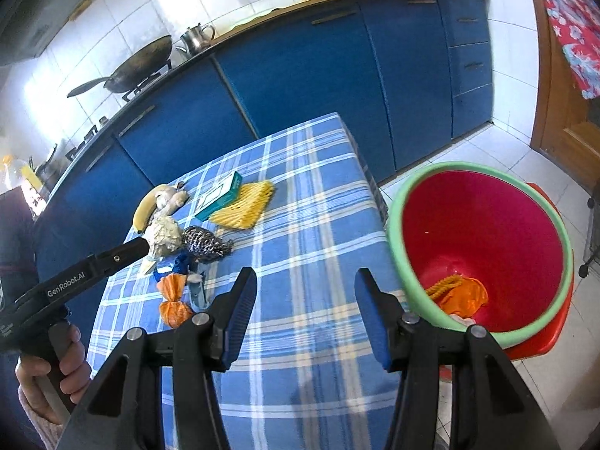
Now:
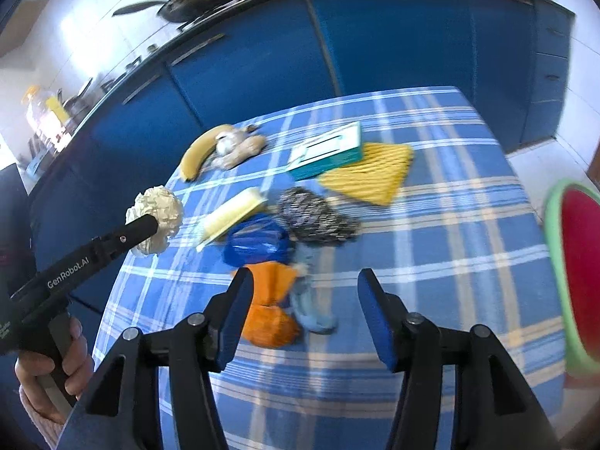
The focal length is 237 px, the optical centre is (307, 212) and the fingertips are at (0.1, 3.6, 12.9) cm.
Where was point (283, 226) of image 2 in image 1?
[184, 252]
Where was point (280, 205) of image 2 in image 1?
[182, 239]
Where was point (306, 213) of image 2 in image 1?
[194, 241]
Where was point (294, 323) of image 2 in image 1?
[190, 310]
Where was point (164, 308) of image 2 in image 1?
[128, 322]
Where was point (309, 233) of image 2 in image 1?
[197, 254]
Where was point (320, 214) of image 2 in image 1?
[203, 240]
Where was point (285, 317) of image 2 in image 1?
[184, 306]
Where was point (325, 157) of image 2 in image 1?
[213, 201]
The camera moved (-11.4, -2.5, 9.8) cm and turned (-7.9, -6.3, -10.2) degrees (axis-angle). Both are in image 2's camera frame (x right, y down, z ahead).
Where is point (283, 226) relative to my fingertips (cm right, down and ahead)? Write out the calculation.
Same point in image 1: (184, 252)
Lens distortion: too large to triangulate
Estimated depth ~ 20.1 cm
Right of the camera = (x - centre x) * depth / focal length = (283 - 307) * 20.1 / 237 = -2.0 cm
Down from the camera = (y - centre y) * depth / focal length = (226 - 212) * 20.1 / 237 = 1.2 cm
From the fingertips = (right, down, depth) - fingertips = (-2.0, 1.2, 20.1) - (0.1, 3.6, 12.9) = (-2.1, -2.4, 7.2) cm
Between the fingers? no
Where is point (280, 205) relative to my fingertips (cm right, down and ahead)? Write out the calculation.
Same point in image 1: (182, 239)
Lens distortion: too large to triangulate
Estimated depth ~ 21.1 cm
Right of the camera = (x - centre x) * depth / focal length = (280 - 307) * 21.1 / 237 = -2.4 cm
Down from the camera = (y - centre y) * depth / focal length = (205 - 212) * 21.1 / 237 = -0.6 cm
From the fingertips = (right, down, depth) - fingertips = (-2.4, -0.6, 21.1) - (0.1, 3.6, 12.9) = (-2.5, -4.2, 8.2) cm
Between the fingers? no
